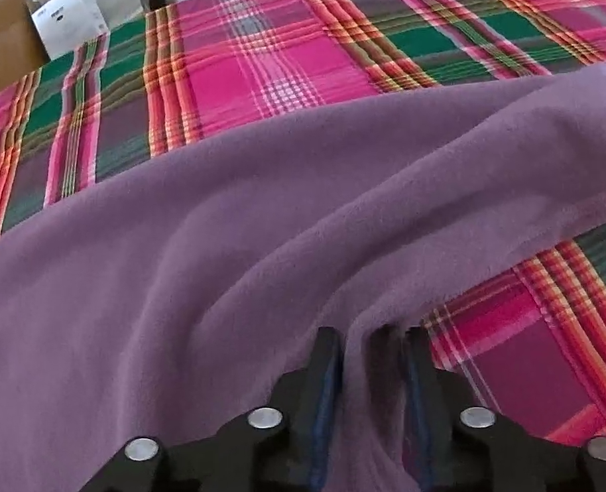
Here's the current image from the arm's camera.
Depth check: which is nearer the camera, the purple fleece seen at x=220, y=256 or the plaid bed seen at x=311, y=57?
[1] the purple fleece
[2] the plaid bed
[1]
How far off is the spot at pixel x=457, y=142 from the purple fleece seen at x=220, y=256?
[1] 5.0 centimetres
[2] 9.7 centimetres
[2]
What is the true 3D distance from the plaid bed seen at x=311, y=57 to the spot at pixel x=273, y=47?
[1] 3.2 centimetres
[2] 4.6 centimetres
[1]
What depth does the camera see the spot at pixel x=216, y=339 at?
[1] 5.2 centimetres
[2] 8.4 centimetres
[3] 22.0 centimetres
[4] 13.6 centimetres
[4]
